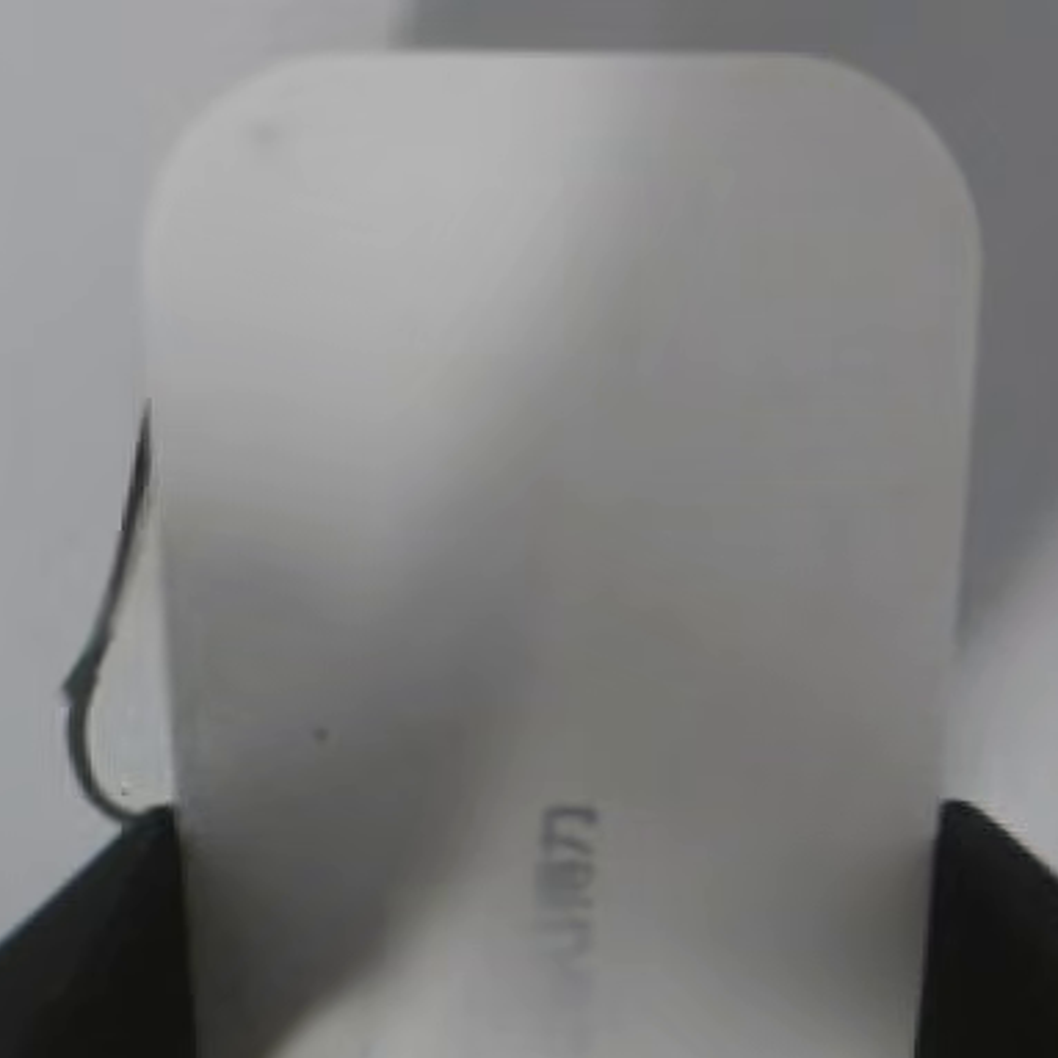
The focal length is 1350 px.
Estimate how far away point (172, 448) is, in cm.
10.0
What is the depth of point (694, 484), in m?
0.10
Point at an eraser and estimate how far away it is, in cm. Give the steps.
Location: (559, 553)
Edge pixels: (169, 689), (946, 689)
Apparent size = 946 - 169 = 777 px
Physical size ≈ 6.0 cm
Distance = focal length × physical size / apparent size = 1350 × 6.0 / 777 = 10.4 cm
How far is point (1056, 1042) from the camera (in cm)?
8.6
